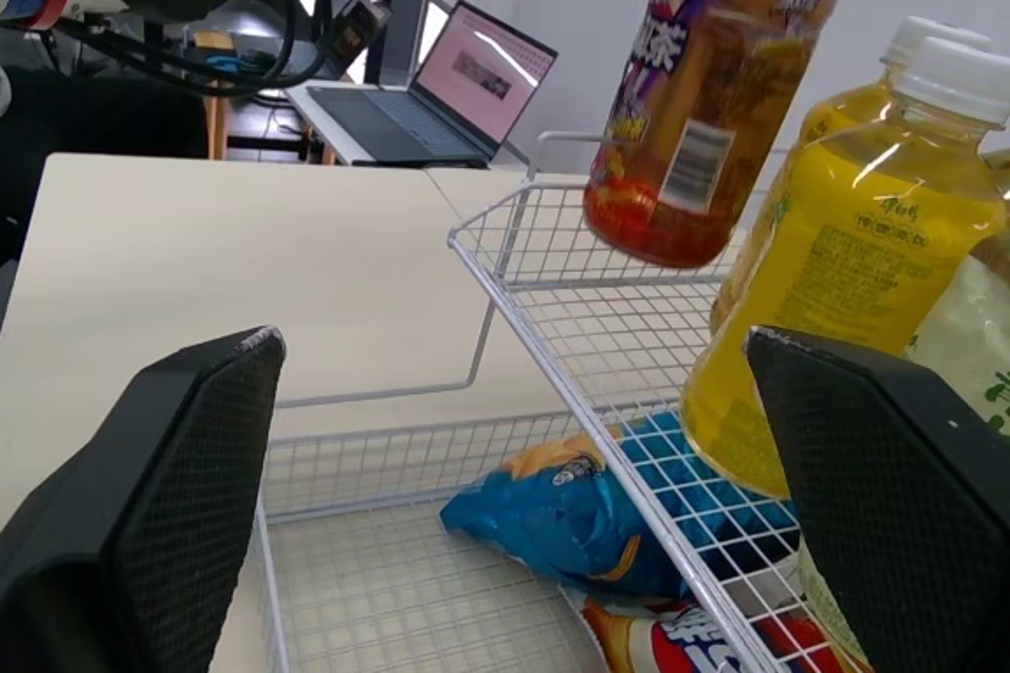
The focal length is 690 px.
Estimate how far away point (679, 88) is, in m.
0.230
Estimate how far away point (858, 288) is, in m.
0.192
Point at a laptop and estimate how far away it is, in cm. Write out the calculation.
Pixel: (481, 76)
Edge pixels: (362, 146), (542, 44)
Span in the image = √((542 - 362)² + (146 - 44)²) = 207 px
Actual span ≈ 36.3 cm
Distance from the camera = focal length × actual span / span in the image = 690 × 36.3 / 207 = 121.0 cm
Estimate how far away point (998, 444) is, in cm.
6.6
